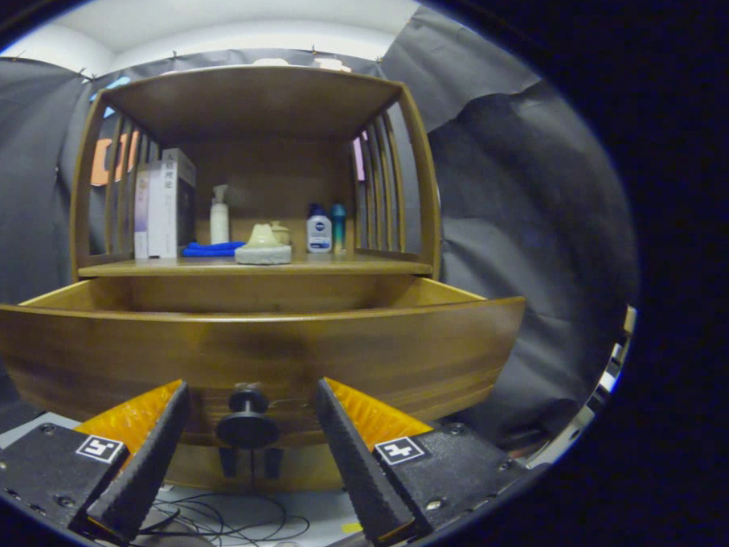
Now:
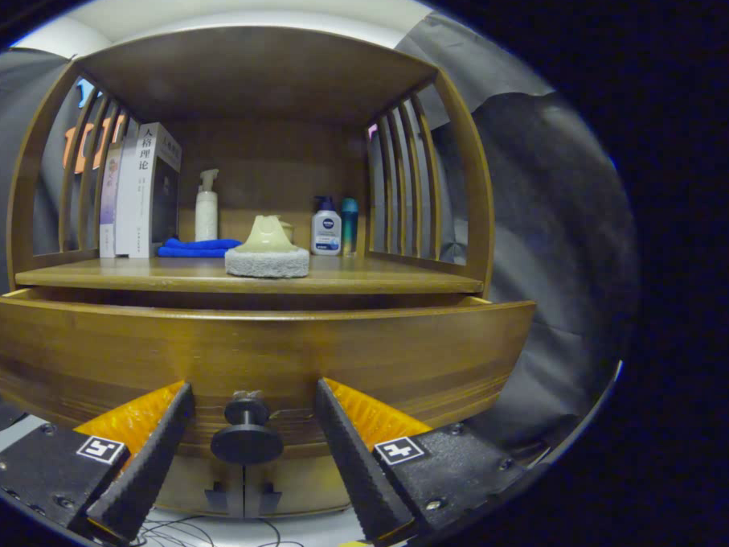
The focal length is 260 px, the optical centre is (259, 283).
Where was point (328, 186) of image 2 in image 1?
[319, 194]
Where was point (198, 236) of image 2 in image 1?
[214, 239]
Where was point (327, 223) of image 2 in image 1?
[319, 226]
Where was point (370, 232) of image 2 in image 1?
[357, 232]
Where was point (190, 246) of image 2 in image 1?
[208, 248]
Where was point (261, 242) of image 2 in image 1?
[258, 241]
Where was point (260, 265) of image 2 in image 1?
[257, 256]
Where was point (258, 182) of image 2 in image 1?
[261, 194]
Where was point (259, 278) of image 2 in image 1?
[256, 265]
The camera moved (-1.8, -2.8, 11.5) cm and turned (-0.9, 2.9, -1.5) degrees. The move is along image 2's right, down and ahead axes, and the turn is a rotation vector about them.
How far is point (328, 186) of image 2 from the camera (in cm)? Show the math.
In image 1: (319, 194)
Lens distortion: too large to triangulate
Estimated depth ≈ 52.2 cm
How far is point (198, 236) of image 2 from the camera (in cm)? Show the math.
In image 1: (214, 239)
Lens distortion: too large to triangulate
Estimated depth ≈ 48.4 cm
